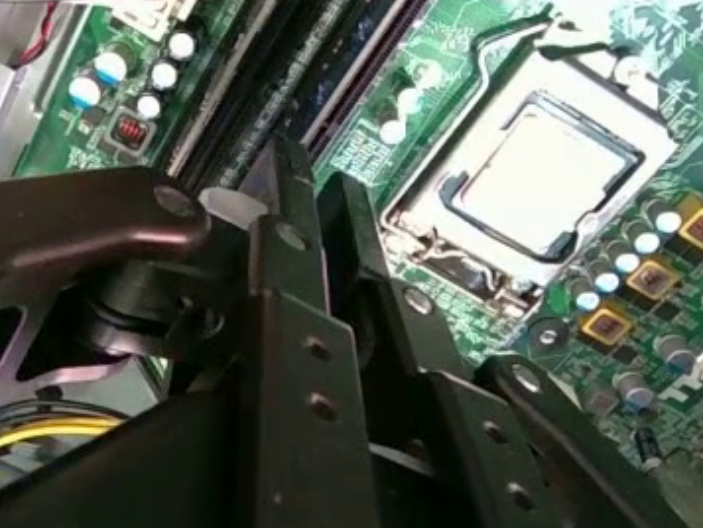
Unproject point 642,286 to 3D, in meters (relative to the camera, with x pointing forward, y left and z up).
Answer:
(0.220, -0.077, -0.006)

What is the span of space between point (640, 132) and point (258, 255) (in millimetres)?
123

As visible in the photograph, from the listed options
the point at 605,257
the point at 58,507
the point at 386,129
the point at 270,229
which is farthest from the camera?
the point at 605,257

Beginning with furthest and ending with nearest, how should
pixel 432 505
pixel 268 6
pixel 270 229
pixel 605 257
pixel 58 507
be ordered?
1. pixel 605 257
2. pixel 268 6
3. pixel 270 229
4. pixel 432 505
5. pixel 58 507

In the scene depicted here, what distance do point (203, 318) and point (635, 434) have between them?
18.8 cm

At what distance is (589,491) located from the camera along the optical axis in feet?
0.368

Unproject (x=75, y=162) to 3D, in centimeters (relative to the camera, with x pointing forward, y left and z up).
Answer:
(20.3, 7.4, 2.7)

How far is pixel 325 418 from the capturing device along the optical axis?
8.7 cm

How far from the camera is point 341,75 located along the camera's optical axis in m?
0.188

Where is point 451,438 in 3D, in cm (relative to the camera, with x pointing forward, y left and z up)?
(9.6, -1.2, -2.1)

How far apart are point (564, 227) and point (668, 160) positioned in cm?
3.0

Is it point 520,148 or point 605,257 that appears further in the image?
point 605,257

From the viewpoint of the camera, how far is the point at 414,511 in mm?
90

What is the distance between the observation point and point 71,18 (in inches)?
7.47

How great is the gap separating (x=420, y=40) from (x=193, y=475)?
5.50 inches

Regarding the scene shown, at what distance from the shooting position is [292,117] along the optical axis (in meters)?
0.194

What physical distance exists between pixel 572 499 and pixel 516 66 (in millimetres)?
112

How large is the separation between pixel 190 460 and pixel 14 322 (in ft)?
0.100

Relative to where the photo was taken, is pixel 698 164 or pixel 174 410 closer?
pixel 174 410

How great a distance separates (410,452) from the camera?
0.103m

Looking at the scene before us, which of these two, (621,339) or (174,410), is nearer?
(174,410)

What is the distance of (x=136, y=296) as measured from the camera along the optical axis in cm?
10.8

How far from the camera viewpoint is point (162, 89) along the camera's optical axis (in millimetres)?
185
